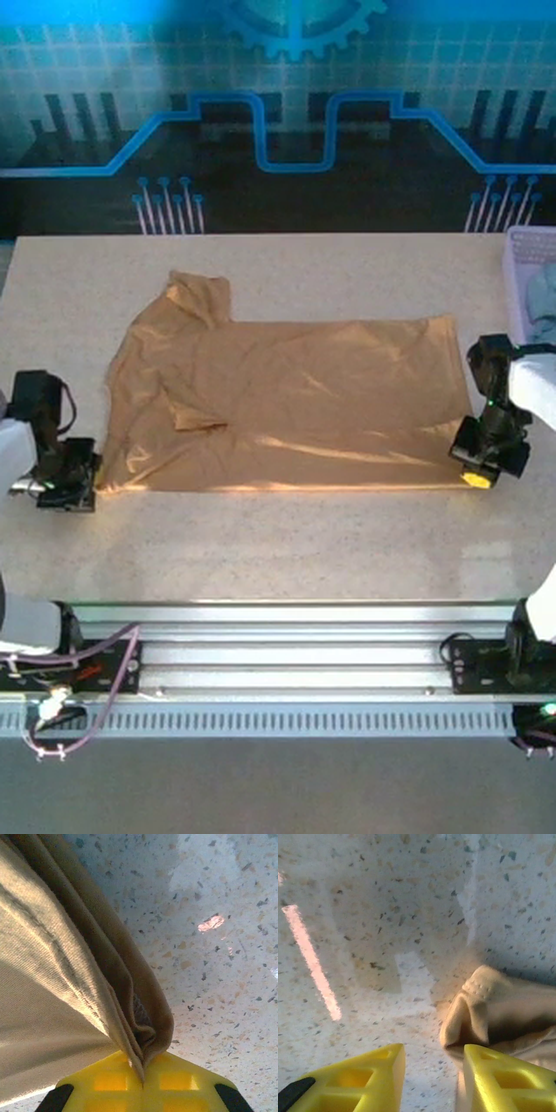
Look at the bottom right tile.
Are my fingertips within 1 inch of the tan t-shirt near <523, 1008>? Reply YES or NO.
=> NO
